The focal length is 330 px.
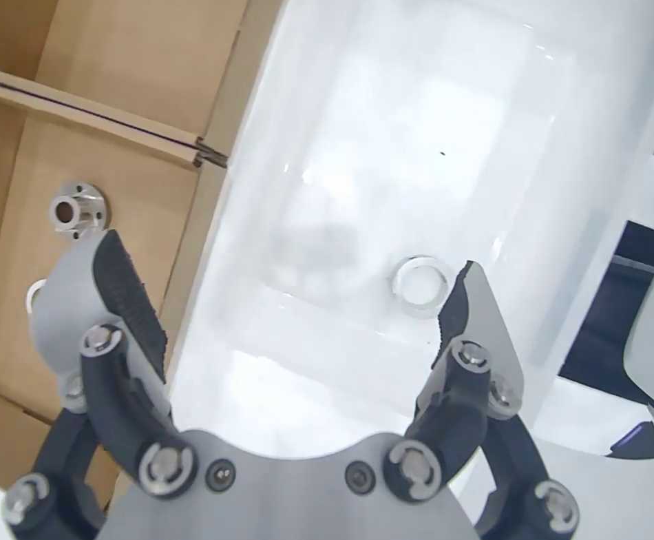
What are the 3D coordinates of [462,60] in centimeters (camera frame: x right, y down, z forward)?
(10.7, -16.3, 25.3)

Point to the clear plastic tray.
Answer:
(551, 83)

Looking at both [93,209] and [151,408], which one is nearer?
[151,408]

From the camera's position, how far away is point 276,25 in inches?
9.71

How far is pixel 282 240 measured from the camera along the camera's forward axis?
27.5cm

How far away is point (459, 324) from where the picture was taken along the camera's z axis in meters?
0.104

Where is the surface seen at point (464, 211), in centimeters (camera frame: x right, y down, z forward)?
(10.9, -4.7, 27.1)

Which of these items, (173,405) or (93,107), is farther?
(173,405)

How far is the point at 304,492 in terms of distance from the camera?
59 mm

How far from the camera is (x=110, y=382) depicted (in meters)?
0.070

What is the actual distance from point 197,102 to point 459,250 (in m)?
0.250

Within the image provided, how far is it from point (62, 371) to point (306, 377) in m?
0.233

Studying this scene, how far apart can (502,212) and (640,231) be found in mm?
545

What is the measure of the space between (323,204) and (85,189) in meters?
0.213

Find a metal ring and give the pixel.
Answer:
[420,287]

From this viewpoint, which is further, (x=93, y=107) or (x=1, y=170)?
(x=1, y=170)

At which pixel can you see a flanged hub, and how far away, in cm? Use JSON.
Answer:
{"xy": [74, 211], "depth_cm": 25.1}

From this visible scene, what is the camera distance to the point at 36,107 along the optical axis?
19.9cm

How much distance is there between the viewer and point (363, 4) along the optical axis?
0.247m

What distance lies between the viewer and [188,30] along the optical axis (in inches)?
9.77
